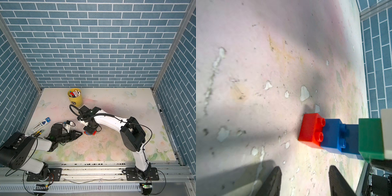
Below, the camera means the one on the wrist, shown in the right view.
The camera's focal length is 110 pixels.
Question: How close are the fingertips to the green bar seen at (369, 137), distance-wise? Use a full sentence.
Answer: Measured at the fingertips, my distance to the green bar seen at (369, 137) is 6.4 centimetres.

Question: Which way should you move, and how far in each direction, so you point directly at the red brick seen at (309, 130)? Use a full sentence.
Answer: Before approaching the red brick seen at (309, 130), the arm must first move 0.5 centimetres right and 1.2 centimetres up.

